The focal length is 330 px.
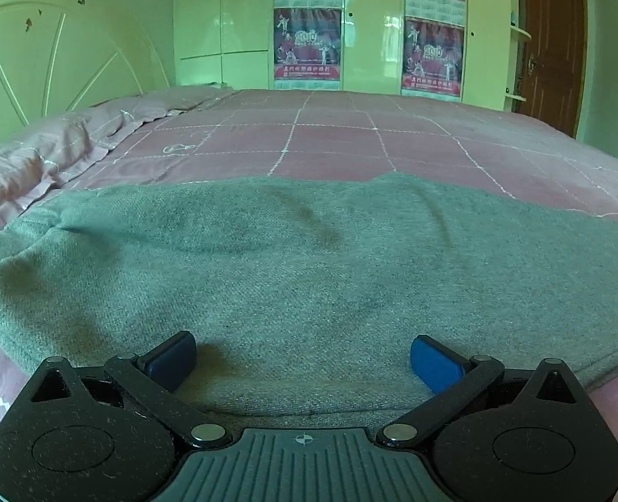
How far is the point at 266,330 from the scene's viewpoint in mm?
149

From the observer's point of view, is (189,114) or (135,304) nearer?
(135,304)

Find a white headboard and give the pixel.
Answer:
(42, 66)

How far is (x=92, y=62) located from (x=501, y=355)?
4.418 ft

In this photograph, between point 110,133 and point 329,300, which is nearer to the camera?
point 329,300

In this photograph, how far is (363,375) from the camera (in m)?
0.13

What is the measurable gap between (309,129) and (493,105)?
1.82m

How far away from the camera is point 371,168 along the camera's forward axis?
0.40 metres

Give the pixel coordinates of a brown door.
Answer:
(554, 44)

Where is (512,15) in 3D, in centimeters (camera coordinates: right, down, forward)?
(152.0, -177.6, 160.5)

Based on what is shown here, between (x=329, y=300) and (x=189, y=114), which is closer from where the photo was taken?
(x=329, y=300)

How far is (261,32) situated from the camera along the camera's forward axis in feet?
5.09

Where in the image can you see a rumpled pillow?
[20, 166]

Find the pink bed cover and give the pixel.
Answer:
(348, 141)

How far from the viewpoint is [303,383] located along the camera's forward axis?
0.408ft

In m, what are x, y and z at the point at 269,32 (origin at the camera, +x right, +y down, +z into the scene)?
(-0.218, -1.244, 1.554)

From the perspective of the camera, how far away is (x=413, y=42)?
155.7 cm

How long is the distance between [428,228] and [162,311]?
188 mm

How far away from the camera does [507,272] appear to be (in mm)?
196

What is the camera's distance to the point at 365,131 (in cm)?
56.3

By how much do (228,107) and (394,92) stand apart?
1.26 m
